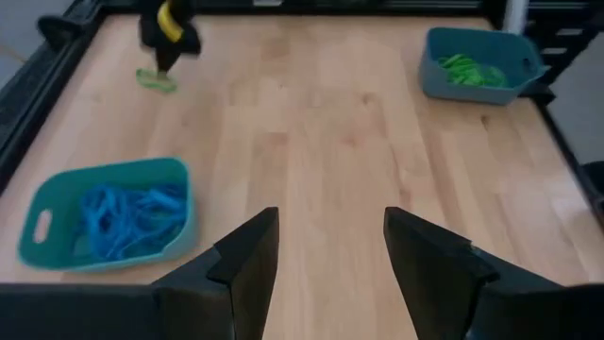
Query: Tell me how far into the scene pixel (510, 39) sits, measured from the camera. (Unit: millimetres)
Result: Approx. 457 millimetres.
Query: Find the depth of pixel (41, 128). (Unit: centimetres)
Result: Approx. 42 centimetres.
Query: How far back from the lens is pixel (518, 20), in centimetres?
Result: Approx. 51 centimetres.
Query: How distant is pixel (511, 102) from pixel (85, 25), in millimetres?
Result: Approx. 708 millimetres.
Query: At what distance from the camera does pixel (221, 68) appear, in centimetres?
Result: Approx. 50 centimetres.
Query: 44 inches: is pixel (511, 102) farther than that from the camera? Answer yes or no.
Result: No.
